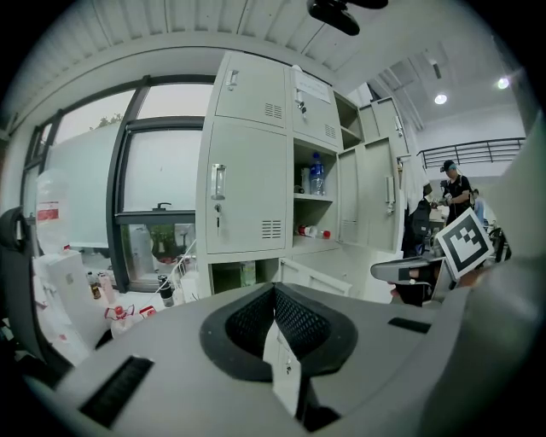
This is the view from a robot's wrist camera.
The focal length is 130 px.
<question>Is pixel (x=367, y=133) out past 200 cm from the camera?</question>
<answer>No</answer>
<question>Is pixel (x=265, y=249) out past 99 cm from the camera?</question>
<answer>No</answer>
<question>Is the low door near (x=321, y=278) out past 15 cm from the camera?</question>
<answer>Yes</answer>
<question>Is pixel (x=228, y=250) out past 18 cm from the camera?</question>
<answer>Yes</answer>
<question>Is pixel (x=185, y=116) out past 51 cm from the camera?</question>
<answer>Yes</answer>
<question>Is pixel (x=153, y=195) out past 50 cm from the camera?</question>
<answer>Yes</answer>
